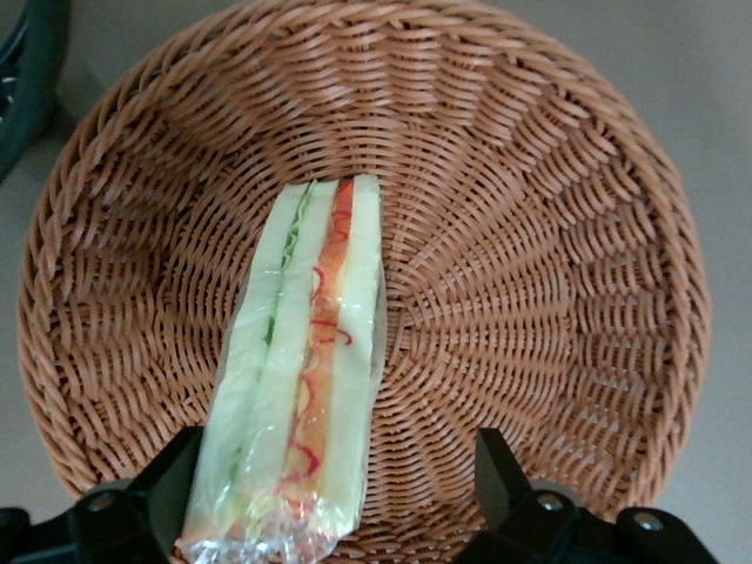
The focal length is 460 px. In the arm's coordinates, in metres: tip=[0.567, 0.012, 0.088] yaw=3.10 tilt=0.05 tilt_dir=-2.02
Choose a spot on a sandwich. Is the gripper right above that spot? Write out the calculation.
Sandwich: pixel (308, 376)
Spot straight below the gripper: (345, 434)
Offset right in the image ~ -0.011 m
Offset up in the image ~ 0.027 m
Image right, in the arm's axes = (cos(yaw), sin(yaw)) = (cos(3.10), sin(3.10)) = (-0.999, 0.042)
Image up, in the arm's axes = (-sin(yaw), cos(yaw)) = (-0.042, -0.999)
Move = offset right * image right + offset up * image up = -0.011 * (-0.999, 0.042) + 0.027 * (-0.042, -0.999) = (0.010, -0.027) m
Goal = tip + move = (0.567, 0.012) + (0.010, -0.027) = (0.577, -0.015) m
Length of the move = sqrt(0.010**2 + (-0.027)**2) = 0.029 m
Lined up (within 0.02 m)? 0.029 >= 0.02, so no
